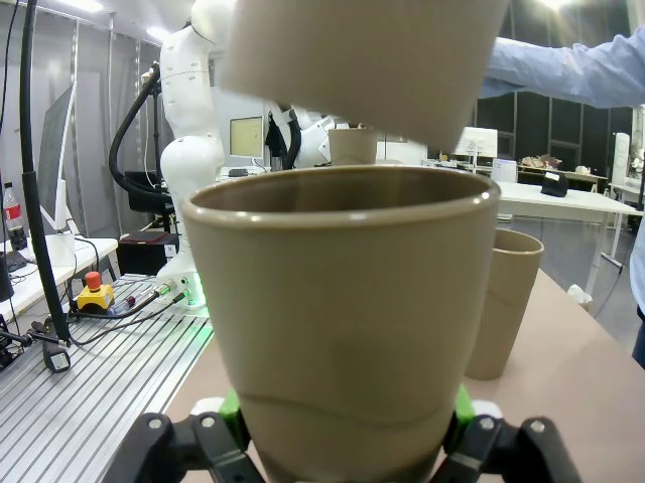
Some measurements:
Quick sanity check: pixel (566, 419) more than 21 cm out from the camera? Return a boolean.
True
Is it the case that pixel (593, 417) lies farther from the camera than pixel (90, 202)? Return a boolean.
False
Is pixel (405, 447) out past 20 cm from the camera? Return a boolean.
False
